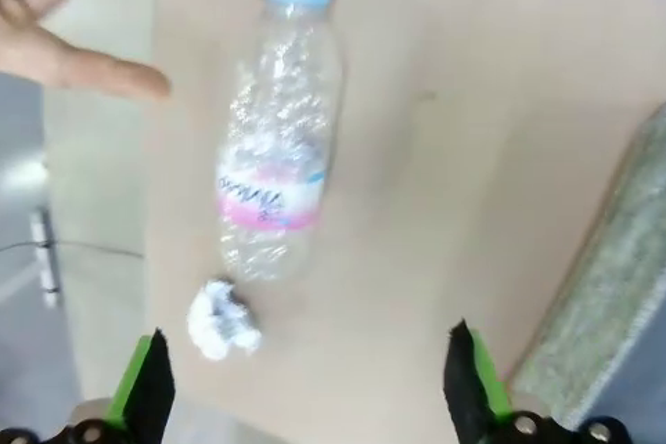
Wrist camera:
How much jaw opening does the wad require? No need to be exact. -> roughly 5 centimeters
What is the distance between the camera and the bottle? No need to be exact. -> Roughly 24 centimeters.
